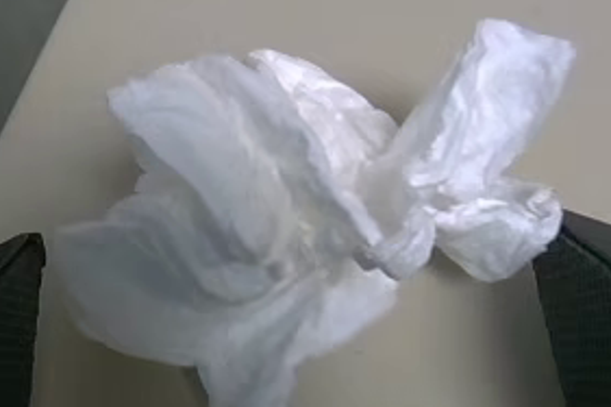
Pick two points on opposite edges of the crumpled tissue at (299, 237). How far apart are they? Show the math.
Actual size: about 6.8 cm
Edge pixels: (60, 269), (560, 204)
Apparent size = sqrt((560 - 60)^2 + (269 - 204)^2) = 504 px
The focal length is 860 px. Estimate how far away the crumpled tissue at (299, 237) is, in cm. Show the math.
Distance = focal length * actual size / apparent size = 860 * 6.8 / 504 = 11.6 cm
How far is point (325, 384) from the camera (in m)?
0.127
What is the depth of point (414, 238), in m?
0.111
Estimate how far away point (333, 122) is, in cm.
12.0
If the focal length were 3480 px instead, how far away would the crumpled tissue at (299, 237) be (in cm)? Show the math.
Distance = focal length * actual size / apparent size = 3480 * 6.8 / 504 = 47.0 cm
